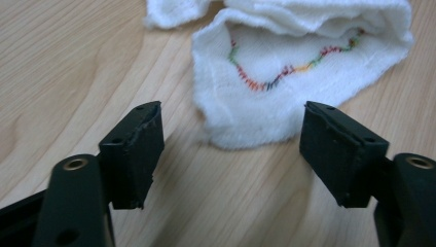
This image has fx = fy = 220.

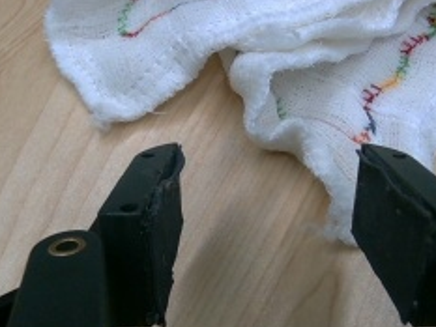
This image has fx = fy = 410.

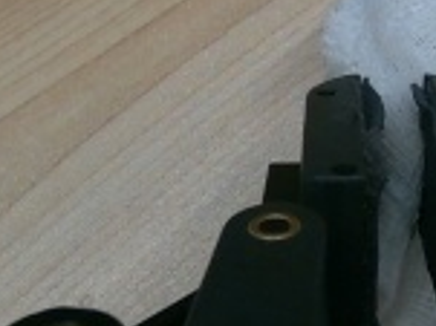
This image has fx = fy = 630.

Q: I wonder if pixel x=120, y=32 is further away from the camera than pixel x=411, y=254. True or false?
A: True.
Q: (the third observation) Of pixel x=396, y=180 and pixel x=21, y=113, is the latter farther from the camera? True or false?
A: True.
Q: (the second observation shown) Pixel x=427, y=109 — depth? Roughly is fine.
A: Pixel x=427, y=109 has a depth from the camera of 13 cm.
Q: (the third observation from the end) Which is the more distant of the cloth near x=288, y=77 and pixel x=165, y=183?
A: Comparing pixel x=165, y=183 and the cloth near x=288, y=77, the more distant object is the cloth near x=288, y=77.
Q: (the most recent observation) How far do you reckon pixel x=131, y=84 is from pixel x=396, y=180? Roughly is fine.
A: Taking depth into account, pixel x=131, y=84 and pixel x=396, y=180 are 6 cm apart.
